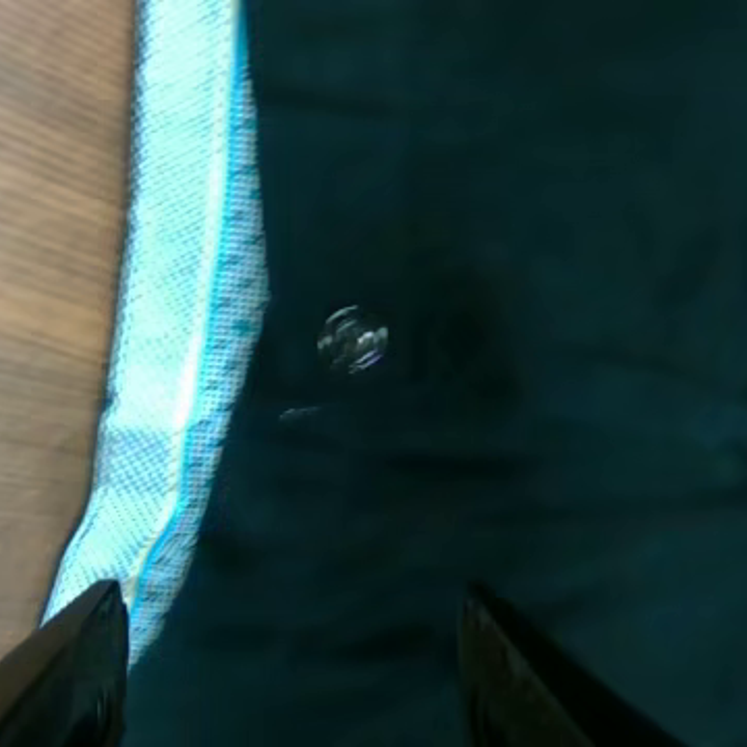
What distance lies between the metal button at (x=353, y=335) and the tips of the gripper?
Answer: Estimated at 9.4 centimetres.
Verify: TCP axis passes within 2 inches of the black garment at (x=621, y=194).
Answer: no
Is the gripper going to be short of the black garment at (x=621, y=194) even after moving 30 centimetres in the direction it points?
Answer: no
